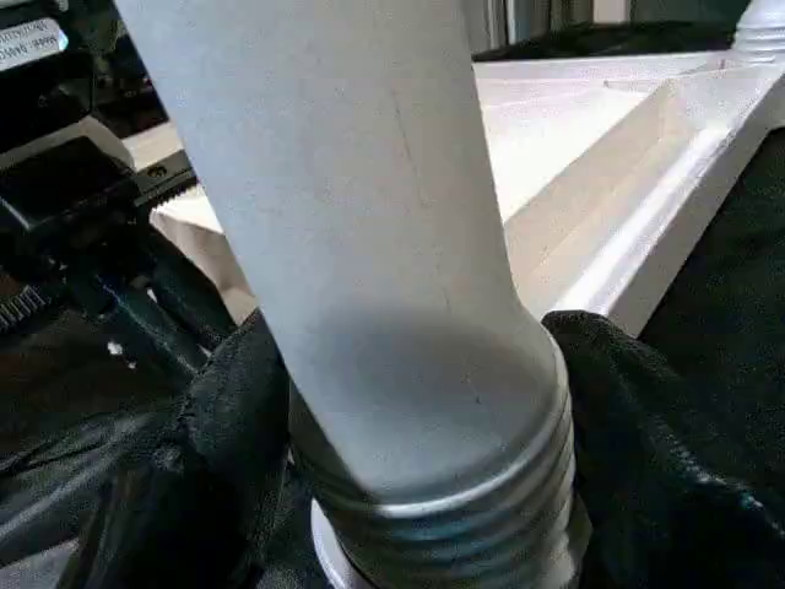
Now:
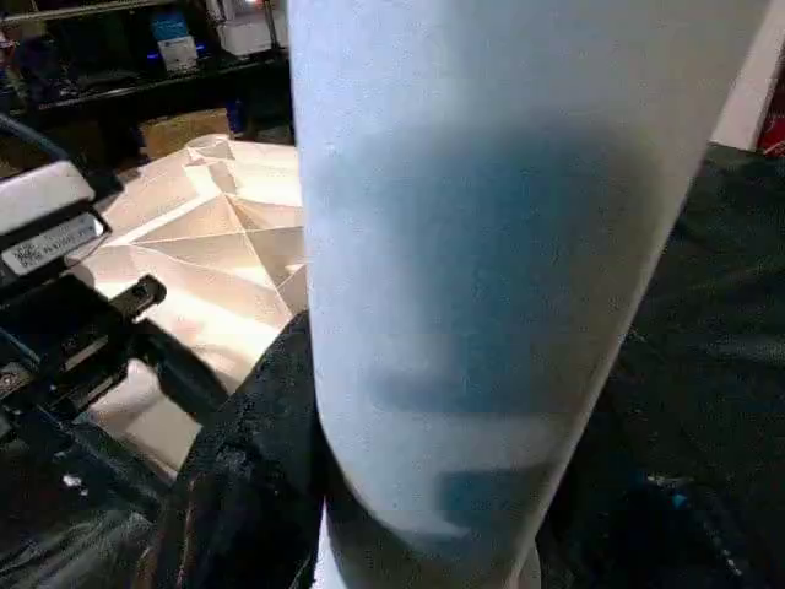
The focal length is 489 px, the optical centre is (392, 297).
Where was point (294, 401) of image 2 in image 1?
on the gripper
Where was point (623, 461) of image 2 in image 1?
on the gripper
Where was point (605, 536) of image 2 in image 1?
on the gripper
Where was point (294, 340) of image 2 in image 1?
on the gripper
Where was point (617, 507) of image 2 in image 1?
on the gripper
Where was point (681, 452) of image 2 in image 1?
on the gripper
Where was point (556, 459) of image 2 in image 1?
on the gripper
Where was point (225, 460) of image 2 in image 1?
on the gripper
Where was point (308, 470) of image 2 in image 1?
on the gripper
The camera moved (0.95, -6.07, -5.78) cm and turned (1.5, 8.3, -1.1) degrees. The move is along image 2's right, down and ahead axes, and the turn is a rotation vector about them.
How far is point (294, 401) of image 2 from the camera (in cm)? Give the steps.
Same point in image 1: it moves with the camera, so can't triangulate
Estimated depth ≈ 6.9 cm
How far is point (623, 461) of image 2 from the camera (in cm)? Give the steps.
Same point in image 1: it moves with the camera, so can't triangulate
Estimated depth ≈ 6.4 cm
